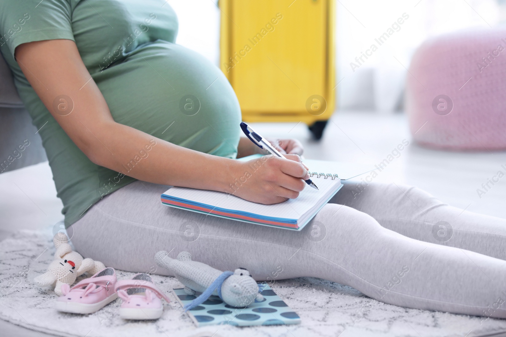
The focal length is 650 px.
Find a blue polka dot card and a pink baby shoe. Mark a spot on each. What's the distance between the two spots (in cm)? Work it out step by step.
Blue polka dot card: at (239, 315), depth ~ 72.7 cm
Pink baby shoe: at (88, 293), depth ~ 75.0 cm
Offset across the image ~ 17.5 cm
Depth offset = 75.0 - 72.7 = 2.3 cm
Total distance = sqrt(offset across the image**2 + depth offset**2) = sqrt(17.5**2 + 2.3**2) = 17.7 cm
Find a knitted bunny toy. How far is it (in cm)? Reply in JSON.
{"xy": [210, 281], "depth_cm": 74.7}
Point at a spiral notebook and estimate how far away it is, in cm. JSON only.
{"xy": [259, 210], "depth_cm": 76.6}
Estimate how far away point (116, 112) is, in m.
0.853
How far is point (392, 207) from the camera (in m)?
0.873
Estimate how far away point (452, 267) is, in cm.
71.2
